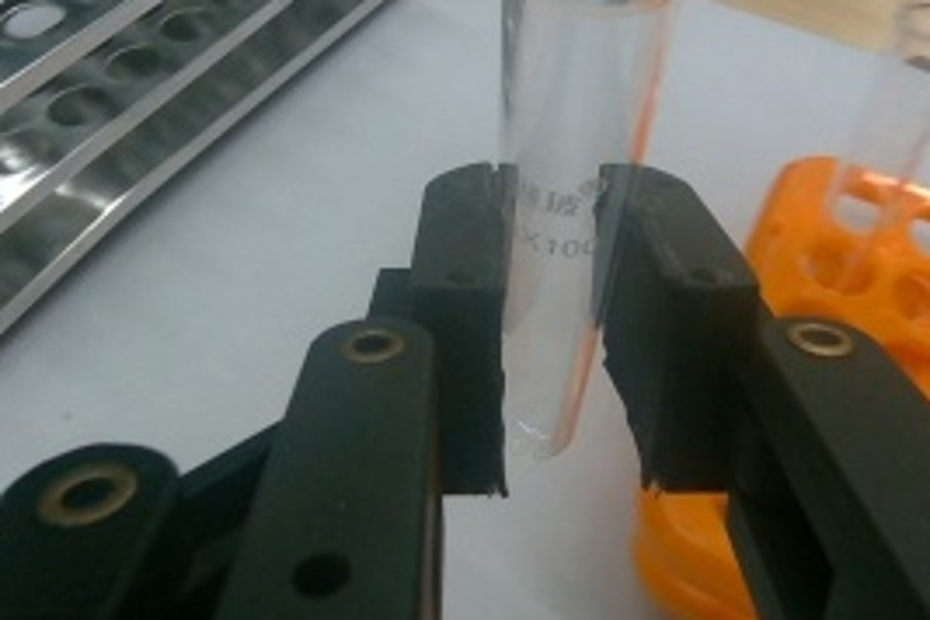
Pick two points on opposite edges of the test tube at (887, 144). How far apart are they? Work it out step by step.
Real size ≈ 1.5 cm
Edge pixels: (854, 129), (921, 160)
Size in the image = √((921 - 854)² + (160 - 129)²) = 74 px
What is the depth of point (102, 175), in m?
0.238
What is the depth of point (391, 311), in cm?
8.5
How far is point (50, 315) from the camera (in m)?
0.234
